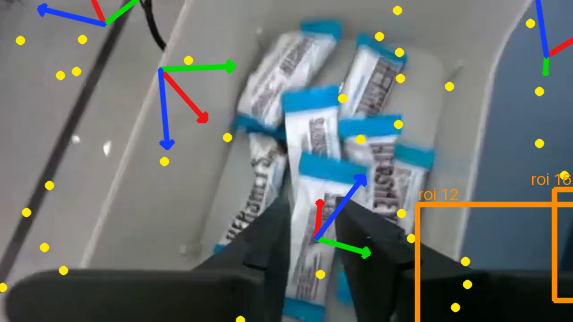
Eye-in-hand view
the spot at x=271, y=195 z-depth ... 15cm
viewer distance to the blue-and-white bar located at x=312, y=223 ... 13cm
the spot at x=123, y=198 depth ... 11cm
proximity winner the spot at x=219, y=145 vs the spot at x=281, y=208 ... The spot at x=281, y=208
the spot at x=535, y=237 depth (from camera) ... 15cm
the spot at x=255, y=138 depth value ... 17cm
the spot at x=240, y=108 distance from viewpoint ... 17cm
